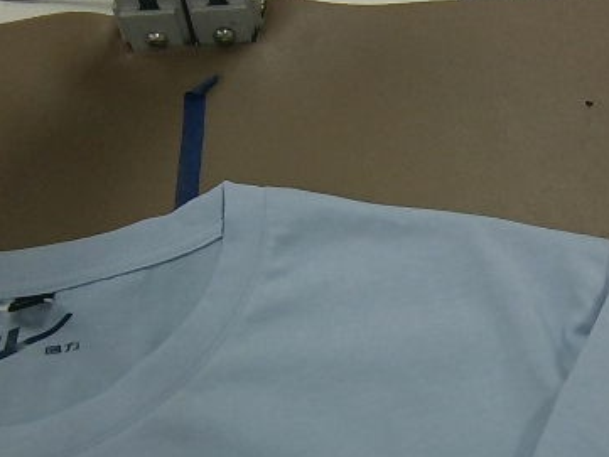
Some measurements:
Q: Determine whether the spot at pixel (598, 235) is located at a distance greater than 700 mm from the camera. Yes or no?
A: no
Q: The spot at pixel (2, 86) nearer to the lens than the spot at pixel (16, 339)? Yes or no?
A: no
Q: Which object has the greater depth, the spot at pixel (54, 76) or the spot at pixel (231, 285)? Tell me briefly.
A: The spot at pixel (54, 76), by depth.
